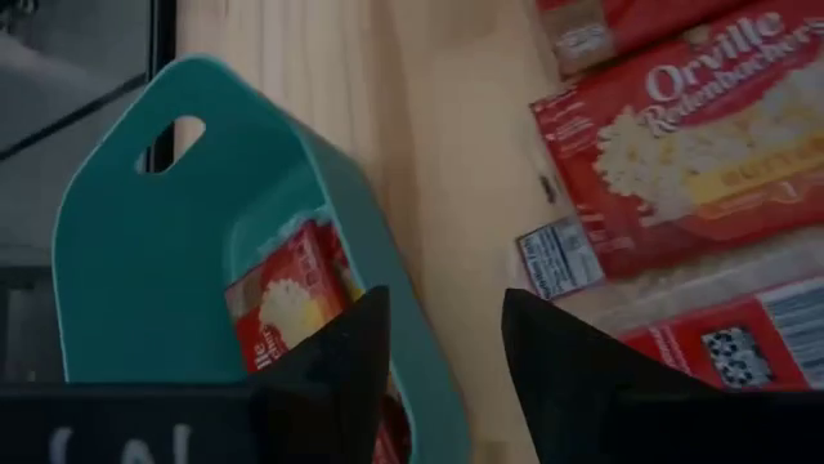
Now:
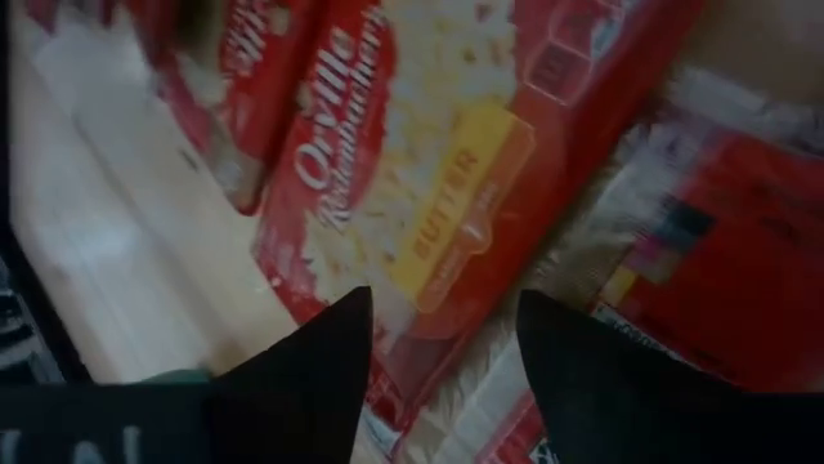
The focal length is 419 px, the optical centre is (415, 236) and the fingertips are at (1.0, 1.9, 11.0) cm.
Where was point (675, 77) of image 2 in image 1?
out of view
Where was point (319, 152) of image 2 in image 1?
[681, 78]
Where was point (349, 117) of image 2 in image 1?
[735, 72]
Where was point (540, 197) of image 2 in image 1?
out of view
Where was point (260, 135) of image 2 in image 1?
[630, 32]
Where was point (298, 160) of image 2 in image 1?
[653, 72]
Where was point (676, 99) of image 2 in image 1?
out of view
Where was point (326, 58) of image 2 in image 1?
[744, 27]
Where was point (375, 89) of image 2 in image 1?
[776, 66]
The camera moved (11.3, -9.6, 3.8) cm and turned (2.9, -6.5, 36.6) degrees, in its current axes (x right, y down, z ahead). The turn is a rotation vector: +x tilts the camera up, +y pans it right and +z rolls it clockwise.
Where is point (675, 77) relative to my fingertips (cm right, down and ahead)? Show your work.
Same point in image 1: out of view, so can't triangulate
Estimated depth ≈ 9.6 cm
Right of the camera = (x - centre x) * depth / focal length = (675 - 415) * 9.6 / 419 = 6.0 cm
Down from the camera = (y - centre y) * depth / focal length = (77 - 236) * 9.6 / 419 = -3.6 cm
Offset = (right, down, depth) - fingertips = (6.0, -3.6, 9.6) - (1.0, 1.9, 11.0) = (5.0, -5.5, -1.4) cm
Between the fingers? no
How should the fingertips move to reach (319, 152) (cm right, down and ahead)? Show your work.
Same point in image 1: (681, 78)
Lens distortion: small
Corrected for the turn = (681, 78) rotated by (-2.9, 6.5, -36.6) degrees = (590, -54)
Disparity in x = 590 - 319 = 271 px
Pixels from centre = 590 - 415 = 175 px
Depth = (focal length * move right - pixels from centre * move ahead) / disparity = (419 * 11.3 - 175 * 3.8) / 271 = (4734.7 - 665) / 271 = 4069.7 / 271 = 15.0 cm
Right of the camera = (x - centre x) * depth / focal length = (319 - 415) * 15.0 / 419 = -3.4 cm
Down from the camera = (y - centre y) * depth / focal length = (152 - 236) * 15.0 / 419 = -3.0 cm
Offset = (right, down, depth) - fingertips = (-3.4, -3.0, 15.0) - (1.0, 1.9, 11.0) = (-4.4, -4.9, 4.0) cm
Between the fingers? no
